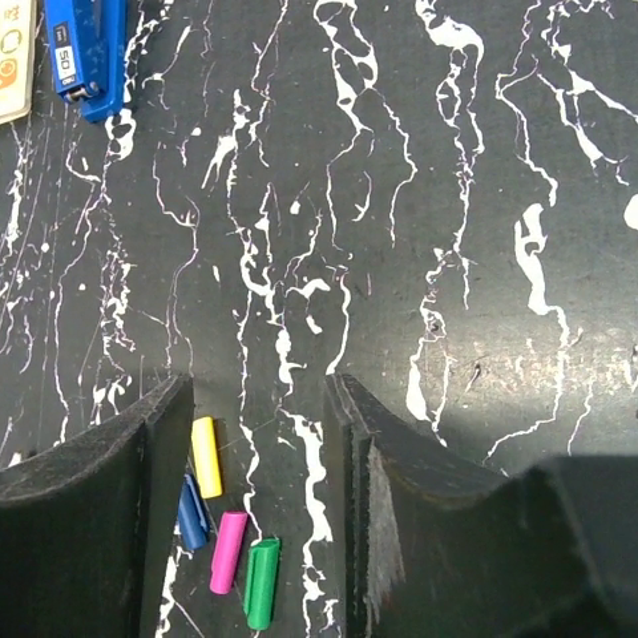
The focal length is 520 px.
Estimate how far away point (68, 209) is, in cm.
36.2
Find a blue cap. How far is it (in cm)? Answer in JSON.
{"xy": [192, 512], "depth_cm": 28.2}
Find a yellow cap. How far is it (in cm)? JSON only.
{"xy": [206, 459], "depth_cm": 28.1}
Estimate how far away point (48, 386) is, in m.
0.344
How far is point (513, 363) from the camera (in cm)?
23.8
